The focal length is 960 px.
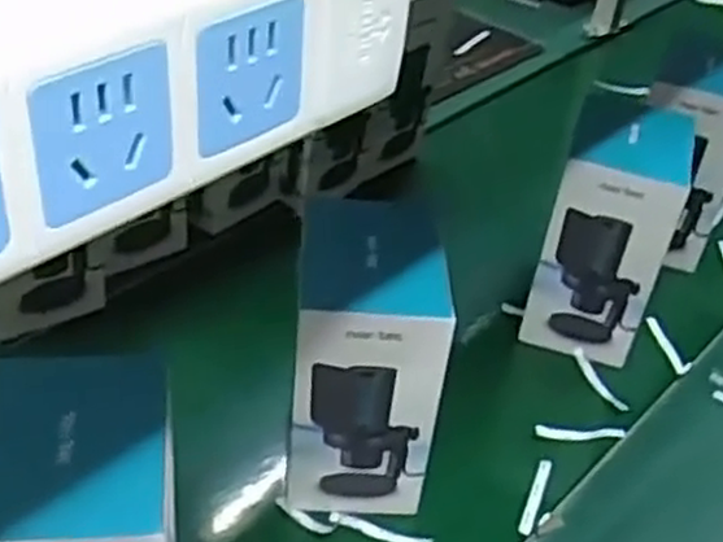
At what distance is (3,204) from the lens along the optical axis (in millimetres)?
191

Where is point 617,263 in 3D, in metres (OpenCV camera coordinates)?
(0.252, -0.007, 0.944)

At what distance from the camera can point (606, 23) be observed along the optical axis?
65.54 inches

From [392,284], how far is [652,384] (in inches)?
16.41

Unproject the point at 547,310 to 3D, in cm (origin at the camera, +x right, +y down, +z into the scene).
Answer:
(19.5, 4.2, 100.4)

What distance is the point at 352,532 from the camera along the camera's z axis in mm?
814

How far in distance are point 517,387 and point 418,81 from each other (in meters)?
0.397

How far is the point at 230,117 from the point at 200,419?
40.26 inches

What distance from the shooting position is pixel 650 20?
1.760 m

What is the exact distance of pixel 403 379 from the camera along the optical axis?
2.416ft

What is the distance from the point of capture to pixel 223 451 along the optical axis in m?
1.234

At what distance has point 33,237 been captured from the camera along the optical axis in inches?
7.91

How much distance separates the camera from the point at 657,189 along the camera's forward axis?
0.880 metres

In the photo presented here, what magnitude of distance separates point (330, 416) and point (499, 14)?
1.115 m

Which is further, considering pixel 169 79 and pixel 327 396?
pixel 327 396

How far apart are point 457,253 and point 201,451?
87.4 cm

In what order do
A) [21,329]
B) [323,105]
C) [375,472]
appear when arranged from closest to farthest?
[323,105], [375,472], [21,329]

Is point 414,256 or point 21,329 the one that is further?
point 21,329

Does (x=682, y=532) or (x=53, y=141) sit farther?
(x=682, y=532)

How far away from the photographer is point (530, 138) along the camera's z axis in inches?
71.65

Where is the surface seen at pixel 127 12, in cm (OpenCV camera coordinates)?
(-4.8, -5.3, 19.7)

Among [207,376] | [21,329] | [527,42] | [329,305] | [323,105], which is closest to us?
[323,105]

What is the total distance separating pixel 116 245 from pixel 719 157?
0.678 meters
